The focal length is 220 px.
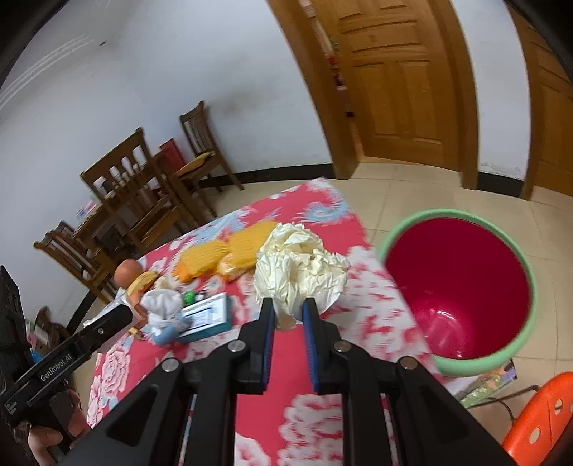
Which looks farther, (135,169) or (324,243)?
(135,169)

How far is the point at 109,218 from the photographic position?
0.929m

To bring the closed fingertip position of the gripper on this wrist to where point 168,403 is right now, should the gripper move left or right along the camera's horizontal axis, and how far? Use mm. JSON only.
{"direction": "left", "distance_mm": 35}

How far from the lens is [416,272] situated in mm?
352

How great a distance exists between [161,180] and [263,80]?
92.4cm

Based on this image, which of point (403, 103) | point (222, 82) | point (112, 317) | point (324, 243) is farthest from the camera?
point (222, 82)

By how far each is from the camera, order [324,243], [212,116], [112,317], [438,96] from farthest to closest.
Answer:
1. [212,116]
2. [438,96]
3. [324,243]
4. [112,317]

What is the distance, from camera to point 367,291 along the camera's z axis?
227 millimetres

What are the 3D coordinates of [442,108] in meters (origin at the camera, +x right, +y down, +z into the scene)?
(0.943, -0.860, 0.877)

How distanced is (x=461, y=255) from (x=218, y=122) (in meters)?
1.922

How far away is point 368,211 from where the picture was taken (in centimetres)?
116.4

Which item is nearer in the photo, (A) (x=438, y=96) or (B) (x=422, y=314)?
(B) (x=422, y=314)

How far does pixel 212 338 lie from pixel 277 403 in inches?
4.84

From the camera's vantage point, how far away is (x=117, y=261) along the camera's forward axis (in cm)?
117.3

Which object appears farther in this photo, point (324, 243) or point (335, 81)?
point (335, 81)

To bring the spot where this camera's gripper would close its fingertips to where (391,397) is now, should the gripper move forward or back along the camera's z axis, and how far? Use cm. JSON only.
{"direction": "back", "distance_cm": 7.1}

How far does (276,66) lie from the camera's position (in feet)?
3.361

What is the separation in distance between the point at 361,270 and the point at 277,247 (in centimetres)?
14.9

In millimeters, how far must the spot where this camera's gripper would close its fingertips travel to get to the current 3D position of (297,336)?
107

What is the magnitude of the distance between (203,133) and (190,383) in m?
2.022

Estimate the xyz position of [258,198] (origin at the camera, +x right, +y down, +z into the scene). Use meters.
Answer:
(-0.235, -0.418, 1.750)

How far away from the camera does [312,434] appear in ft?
0.461

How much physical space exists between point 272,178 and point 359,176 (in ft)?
2.497

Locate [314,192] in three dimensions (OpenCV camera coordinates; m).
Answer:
(0.054, -0.110, 0.413)

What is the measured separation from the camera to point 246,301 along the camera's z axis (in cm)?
28.0

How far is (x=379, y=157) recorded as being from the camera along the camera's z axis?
1.504m

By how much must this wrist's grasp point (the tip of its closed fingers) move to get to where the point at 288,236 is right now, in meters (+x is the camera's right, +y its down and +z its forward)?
(0.000, -0.044, 0.010)
